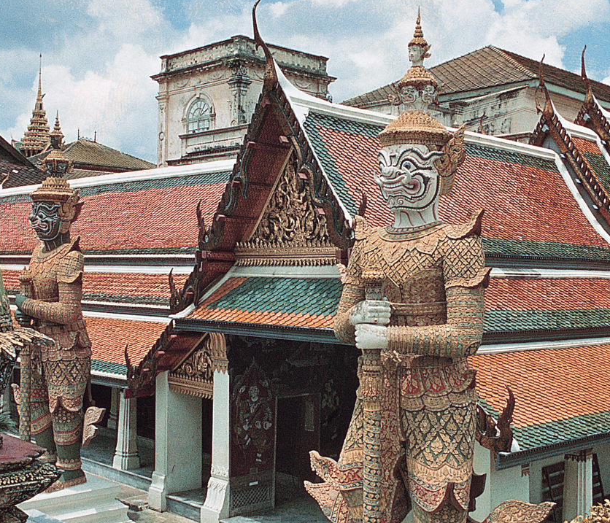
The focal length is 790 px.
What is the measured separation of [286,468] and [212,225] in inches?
178

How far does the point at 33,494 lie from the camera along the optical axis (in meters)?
5.62

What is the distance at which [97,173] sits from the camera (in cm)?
4064

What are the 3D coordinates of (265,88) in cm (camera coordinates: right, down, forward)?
(-50, -218, 997)

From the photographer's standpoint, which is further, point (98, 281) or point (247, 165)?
point (98, 281)

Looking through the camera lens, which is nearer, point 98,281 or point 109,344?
point 109,344

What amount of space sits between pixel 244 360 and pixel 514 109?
2094 cm

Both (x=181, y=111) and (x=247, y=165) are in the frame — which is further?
(x=181, y=111)

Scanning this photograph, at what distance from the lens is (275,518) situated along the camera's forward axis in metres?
11.0

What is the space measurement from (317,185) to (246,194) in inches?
64.8

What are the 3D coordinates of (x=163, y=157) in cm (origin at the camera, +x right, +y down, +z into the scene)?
(-731, -534, 4066)

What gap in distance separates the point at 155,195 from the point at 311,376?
23.9 feet

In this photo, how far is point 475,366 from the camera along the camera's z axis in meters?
9.00

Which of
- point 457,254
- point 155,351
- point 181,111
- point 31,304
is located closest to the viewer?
point 457,254

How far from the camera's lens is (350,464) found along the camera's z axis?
21.8ft

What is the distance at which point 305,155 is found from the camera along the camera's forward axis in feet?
31.5

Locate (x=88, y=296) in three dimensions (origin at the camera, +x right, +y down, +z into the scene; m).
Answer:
(-4.32, 0.70, 15.74)

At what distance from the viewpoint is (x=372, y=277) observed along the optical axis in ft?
19.7

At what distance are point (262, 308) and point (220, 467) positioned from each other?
258cm

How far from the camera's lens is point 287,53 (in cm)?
3864

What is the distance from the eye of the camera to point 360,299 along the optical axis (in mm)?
6620

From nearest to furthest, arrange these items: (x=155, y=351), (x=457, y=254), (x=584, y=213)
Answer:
(x=457, y=254)
(x=155, y=351)
(x=584, y=213)

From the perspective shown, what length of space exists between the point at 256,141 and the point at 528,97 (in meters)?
20.7
